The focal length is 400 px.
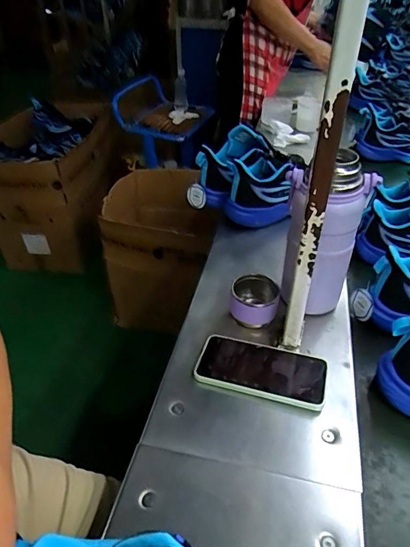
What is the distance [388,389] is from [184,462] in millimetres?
268

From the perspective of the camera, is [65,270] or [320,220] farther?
[65,270]

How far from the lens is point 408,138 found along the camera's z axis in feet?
3.464

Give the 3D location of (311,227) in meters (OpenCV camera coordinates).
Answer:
(0.114, -0.049, 0.434)

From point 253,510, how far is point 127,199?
1.381 metres

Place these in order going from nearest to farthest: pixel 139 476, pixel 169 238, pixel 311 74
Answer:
pixel 139 476, pixel 169 238, pixel 311 74

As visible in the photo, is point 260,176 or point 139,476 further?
point 260,176

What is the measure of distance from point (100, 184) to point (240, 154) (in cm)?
89.2

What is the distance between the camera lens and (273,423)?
46.5 cm

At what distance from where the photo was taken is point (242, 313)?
1.858 feet

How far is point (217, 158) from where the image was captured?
2.535ft

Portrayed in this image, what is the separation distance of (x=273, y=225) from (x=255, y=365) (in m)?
0.343

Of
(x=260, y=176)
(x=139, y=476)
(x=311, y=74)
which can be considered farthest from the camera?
(x=311, y=74)

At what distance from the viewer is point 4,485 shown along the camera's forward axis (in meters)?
0.245

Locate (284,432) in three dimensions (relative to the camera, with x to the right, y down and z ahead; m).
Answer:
(0.090, 0.180, 0.457)

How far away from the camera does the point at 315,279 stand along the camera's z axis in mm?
563

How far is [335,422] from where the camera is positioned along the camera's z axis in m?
0.472

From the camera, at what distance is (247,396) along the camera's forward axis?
1.631 feet

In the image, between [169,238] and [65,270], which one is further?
[65,270]

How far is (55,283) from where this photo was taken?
5.318 feet

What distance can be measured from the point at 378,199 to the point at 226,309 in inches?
13.98

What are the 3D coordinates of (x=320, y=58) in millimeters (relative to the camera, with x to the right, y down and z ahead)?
(364, -680, 1274)

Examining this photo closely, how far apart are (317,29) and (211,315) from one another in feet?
4.027
